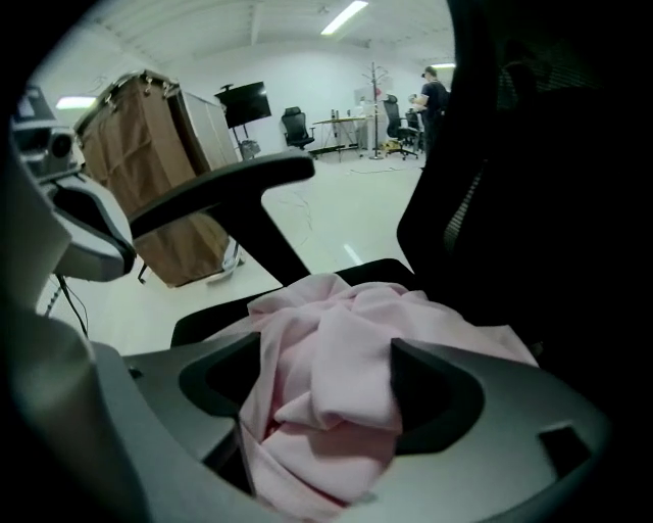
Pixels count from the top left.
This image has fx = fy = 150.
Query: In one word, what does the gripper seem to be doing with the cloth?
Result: Grasping
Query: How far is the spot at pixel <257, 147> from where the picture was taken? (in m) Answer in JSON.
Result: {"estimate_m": 2.38}
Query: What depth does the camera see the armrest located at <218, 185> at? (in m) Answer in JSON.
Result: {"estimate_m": 0.12}
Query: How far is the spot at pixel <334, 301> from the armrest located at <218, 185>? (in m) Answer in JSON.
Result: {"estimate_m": 0.15}
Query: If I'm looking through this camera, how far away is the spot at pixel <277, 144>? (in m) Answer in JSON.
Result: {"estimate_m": 2.81}
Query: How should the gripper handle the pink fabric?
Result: Grip firmly, lift slowly, avoid snagging
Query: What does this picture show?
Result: A wrist or gripper camera view of pink cloth between the gripper's jaws at a black office chair, in a bright white room with a person in the background.
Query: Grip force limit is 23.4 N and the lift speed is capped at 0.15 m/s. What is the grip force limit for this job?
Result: 23.4 N
